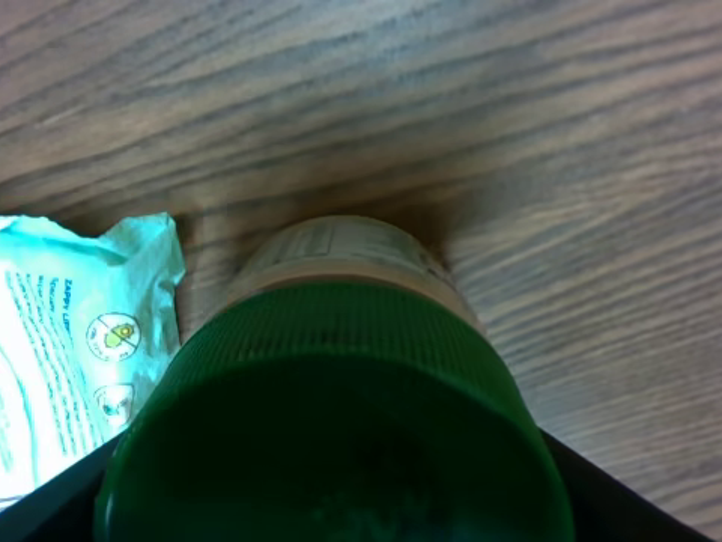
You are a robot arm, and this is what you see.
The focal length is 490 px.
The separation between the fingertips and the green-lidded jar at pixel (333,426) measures 0.04 m.
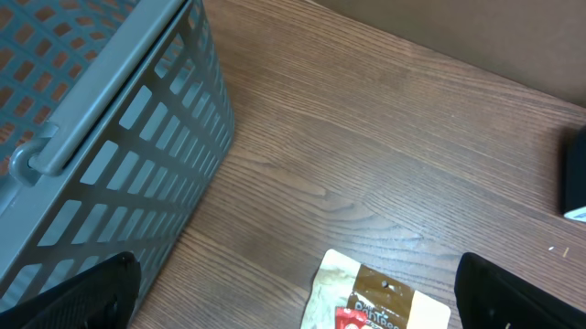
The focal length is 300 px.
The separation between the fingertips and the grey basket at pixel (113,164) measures 0.14 m.
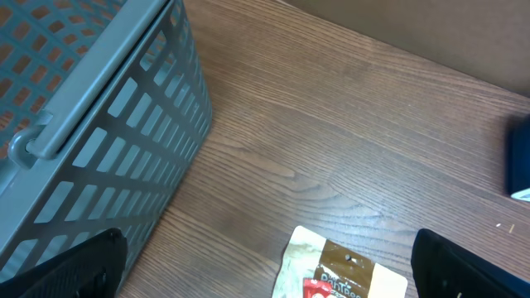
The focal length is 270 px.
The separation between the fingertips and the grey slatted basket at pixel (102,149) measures 0.14 m.
